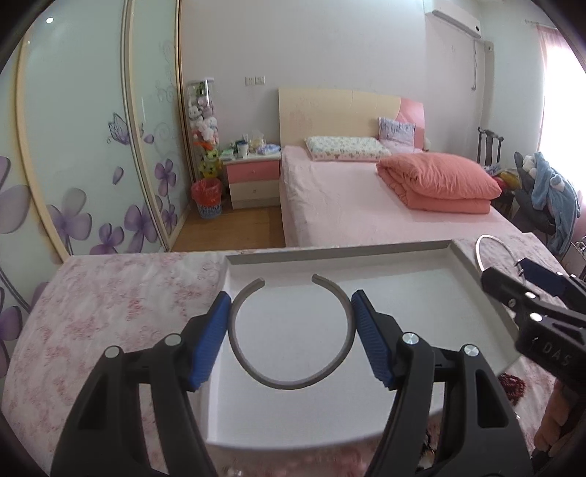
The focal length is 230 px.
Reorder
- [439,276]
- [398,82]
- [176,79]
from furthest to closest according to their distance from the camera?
[398,82] > [176,79] > [439,276]

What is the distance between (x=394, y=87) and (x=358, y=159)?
3.412 feet

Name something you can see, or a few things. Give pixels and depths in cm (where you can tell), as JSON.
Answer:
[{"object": "shallow grey rectangular tray", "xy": [462, 259], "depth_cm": 25.9}, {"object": "open-ended grey metal cuff bangle", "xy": [293, 380]}, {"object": "floral-clothed worktop", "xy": [110, 294], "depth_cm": 24.5}]

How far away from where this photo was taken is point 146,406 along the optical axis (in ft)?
0.44

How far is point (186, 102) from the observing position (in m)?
1.58

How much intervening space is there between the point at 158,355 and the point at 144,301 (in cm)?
23.8

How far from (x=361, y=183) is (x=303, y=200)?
42.7 centimetres

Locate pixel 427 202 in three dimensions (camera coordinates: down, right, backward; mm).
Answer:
(-194, 713, -1017)

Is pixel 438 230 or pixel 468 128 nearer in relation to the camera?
pixel 438 230

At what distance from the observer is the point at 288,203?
1.31 metres

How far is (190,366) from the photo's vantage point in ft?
0.21

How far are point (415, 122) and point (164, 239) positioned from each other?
253.9 centimetres

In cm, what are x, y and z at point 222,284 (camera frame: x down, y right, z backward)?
(5.0, -7.8, -24.1)

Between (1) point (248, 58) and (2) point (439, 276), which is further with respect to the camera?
(1) point (248, 58)

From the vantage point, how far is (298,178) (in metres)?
1.37

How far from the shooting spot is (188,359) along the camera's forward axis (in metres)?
0.07

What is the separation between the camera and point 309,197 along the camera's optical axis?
1161 mm

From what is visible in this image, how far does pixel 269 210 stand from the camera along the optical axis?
193.6cm
